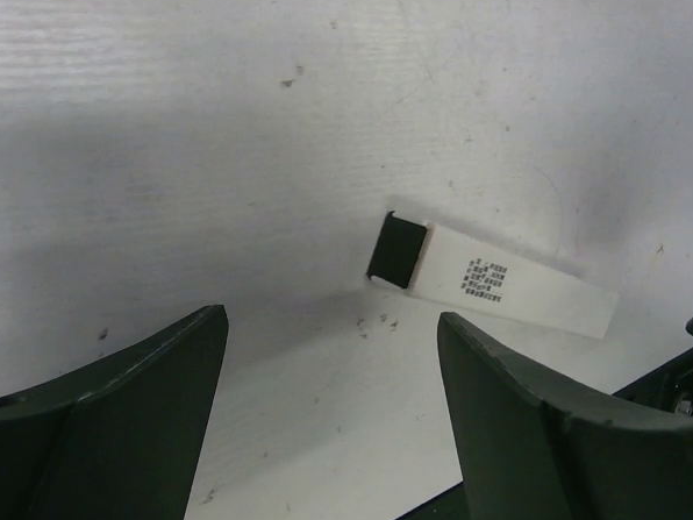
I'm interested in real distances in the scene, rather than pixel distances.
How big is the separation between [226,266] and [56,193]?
5.3 centimetres

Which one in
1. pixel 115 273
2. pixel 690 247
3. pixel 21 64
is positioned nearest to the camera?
pixel 21 64

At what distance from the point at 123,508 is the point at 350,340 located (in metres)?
0.115

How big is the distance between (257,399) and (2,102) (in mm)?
122

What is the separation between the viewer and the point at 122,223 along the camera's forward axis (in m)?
0.133

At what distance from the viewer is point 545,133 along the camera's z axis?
0.221 meters

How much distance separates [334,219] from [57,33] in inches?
3.85

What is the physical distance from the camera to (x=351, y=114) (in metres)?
0.164

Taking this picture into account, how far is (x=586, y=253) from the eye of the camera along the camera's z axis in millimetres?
267

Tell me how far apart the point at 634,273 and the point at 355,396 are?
0.727 ft

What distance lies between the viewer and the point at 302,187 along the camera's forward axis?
0.527ft

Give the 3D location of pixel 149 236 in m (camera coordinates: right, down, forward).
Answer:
(-0.060, -0.007, 0.138)

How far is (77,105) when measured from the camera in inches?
4.72

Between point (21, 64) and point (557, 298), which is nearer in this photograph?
point (21, 64)

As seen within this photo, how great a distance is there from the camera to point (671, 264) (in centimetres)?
33.1

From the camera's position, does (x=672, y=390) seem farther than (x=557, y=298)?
Yes

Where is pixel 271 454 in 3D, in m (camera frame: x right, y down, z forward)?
(-0.030, 0.079, 0.183)

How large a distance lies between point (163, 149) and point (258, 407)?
10.0 centimetres

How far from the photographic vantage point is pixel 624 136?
0.258m

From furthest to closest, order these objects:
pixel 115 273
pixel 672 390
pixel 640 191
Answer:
pixel 672 390 → pixel 640 191 → pixel 115 273

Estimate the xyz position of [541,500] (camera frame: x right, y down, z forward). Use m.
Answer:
(0.030, 0.037, 0.069)

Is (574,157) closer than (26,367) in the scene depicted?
No

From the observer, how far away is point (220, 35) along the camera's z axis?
0.134 m
